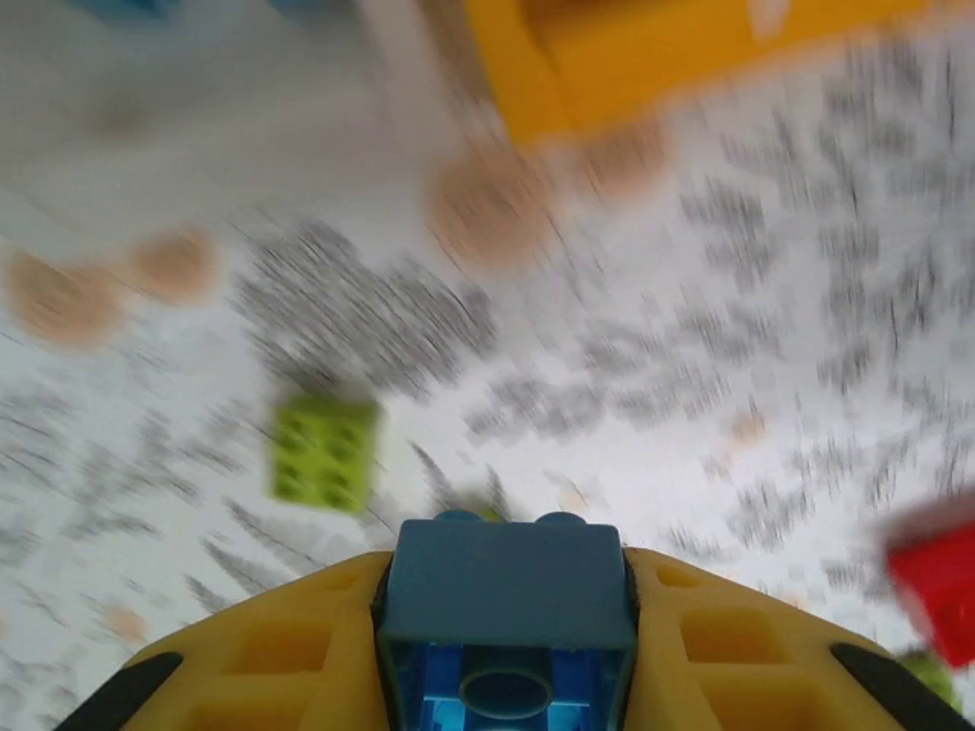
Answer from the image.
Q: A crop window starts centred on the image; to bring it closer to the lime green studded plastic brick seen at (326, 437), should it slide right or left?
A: left
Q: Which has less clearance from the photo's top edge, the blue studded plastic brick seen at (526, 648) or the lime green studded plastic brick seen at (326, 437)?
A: the lime green studded plastic brick
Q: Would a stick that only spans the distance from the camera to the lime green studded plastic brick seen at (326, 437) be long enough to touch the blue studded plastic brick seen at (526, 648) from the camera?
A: yes
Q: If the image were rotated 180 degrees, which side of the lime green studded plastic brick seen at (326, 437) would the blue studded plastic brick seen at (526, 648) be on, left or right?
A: left
